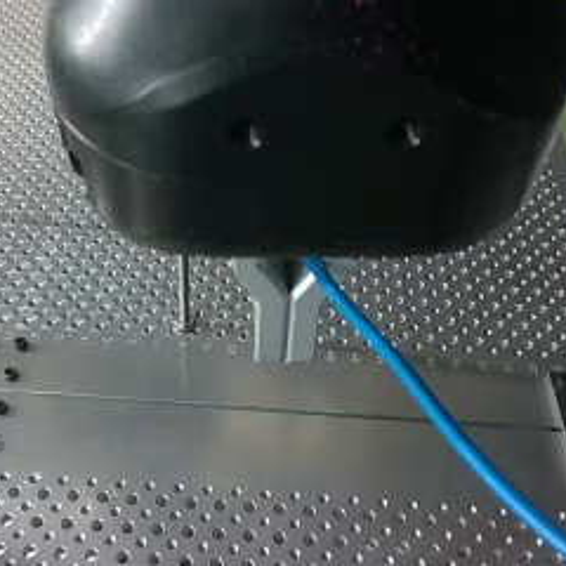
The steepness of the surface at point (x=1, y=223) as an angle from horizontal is 0 deg.
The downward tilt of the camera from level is 46 deg.
